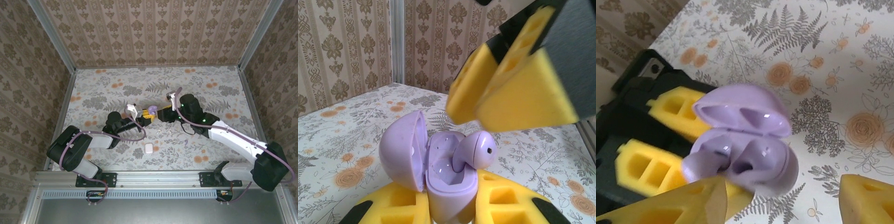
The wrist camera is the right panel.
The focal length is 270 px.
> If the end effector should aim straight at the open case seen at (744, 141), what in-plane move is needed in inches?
left: 0.6 in and up: 0.1 in
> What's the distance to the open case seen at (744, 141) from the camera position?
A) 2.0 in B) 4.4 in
B)
